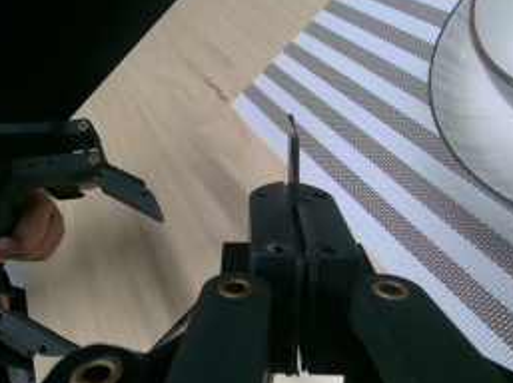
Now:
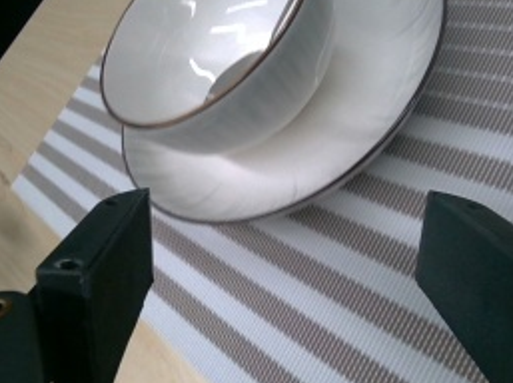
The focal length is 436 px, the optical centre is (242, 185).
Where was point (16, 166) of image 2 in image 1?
[237, 84]
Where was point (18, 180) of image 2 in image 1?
[240, 99]
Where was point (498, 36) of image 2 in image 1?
out of view
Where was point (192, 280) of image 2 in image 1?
[490, 274]
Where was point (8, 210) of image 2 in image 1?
[226, 129]
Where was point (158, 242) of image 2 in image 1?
[438, 216]
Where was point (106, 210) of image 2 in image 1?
on the gripper
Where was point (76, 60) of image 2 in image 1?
out of view
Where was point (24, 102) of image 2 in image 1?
[245, 14]
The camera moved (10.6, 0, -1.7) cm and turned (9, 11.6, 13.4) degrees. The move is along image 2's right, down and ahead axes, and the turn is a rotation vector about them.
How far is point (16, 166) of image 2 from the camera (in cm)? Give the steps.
In image 1: (237, 84)
Lens distortion: small
With the camera's turn undone = (237, 84) rotated by (-9, -11.6, -13.4) degrees = (133, 166)
Disparity in x = 133 - 16 = 117 px
Pixels from centre = 133 - 242 = -109 px
Depth = (focal length * move right - pixels from centre * move ahead) / disparity = (436 * 10.6 - (-109) * (-1.7)) / 117 = (4621.6 - 185.3) / 117 = 4436.3 / 117 = 37.9 cm
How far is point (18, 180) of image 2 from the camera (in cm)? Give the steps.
In image 1: (240, 99)
Lens distortion: small
With the camera's turn undone = (240, 99) rotated by (-9, -11.6, -13.4) degrees = (140, 180)
Disparity in x = 140 - 18 = 122 px
Pixels from centre = 140 - 242 = -102 px
Depth = (focal length * move right - pixels from centre * move ahead) / disparity = (436 * 10.6 - (-102) * (-1.7)) / 122 = (4621.6 - 173.4) / 122 = 4448.2 / 122 = 36.5 cm
